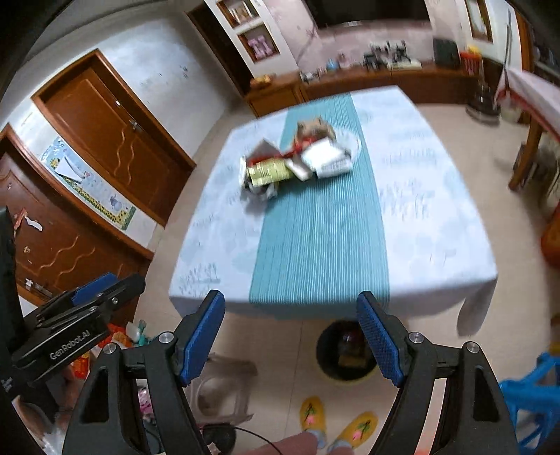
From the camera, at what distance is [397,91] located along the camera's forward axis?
52.2 cm

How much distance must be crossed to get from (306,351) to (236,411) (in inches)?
18.23

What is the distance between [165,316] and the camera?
1.32 m

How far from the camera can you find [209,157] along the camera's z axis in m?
2.29

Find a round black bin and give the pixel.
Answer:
[346,356]

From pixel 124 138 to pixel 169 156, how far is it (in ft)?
2.08

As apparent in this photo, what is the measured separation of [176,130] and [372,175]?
251.6cm

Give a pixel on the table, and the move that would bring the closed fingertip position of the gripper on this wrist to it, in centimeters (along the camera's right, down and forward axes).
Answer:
(437,224), offset (24.2, -6.0, 16.5)

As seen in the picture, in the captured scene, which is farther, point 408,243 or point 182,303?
point 182,303

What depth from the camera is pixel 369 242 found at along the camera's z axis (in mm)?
330

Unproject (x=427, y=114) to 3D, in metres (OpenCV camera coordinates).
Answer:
(1.178, -1.060, 1.333)

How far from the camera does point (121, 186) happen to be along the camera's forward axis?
1436 mm

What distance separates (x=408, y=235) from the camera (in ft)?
1.01

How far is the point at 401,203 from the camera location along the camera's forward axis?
0.34 metres

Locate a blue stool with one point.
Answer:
(532,395)

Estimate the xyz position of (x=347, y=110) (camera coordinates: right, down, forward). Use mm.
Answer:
(173, -381, 547)

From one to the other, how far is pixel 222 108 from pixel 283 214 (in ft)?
10.60

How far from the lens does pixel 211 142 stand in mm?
2550

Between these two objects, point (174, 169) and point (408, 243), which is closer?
point (408, 243)

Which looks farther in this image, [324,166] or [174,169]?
[174,169]
